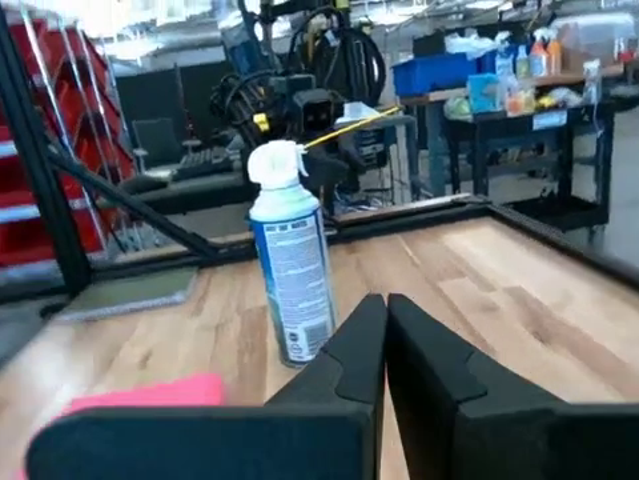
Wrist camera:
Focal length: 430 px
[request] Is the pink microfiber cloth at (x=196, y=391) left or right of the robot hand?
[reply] Left
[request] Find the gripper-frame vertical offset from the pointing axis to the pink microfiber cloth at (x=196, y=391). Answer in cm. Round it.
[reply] 20 cm down
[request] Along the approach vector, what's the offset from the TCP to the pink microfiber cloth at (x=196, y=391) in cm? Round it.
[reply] 21 cm
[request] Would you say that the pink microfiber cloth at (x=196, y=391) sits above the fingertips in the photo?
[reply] No
